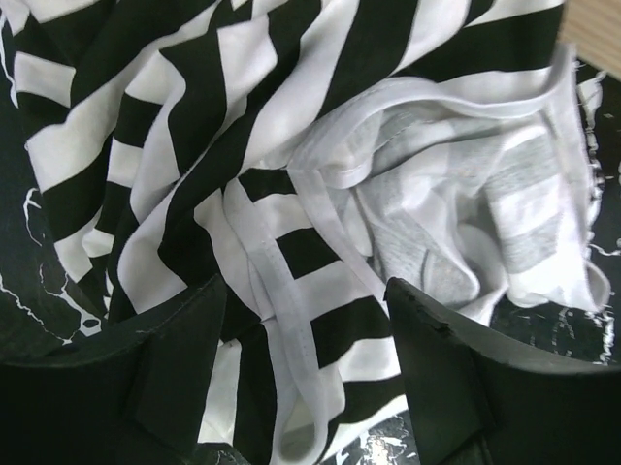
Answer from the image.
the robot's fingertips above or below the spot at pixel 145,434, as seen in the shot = Above.
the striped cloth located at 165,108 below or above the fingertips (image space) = Above.
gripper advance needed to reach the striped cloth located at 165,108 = 1.1 in.
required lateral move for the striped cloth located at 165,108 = Left.
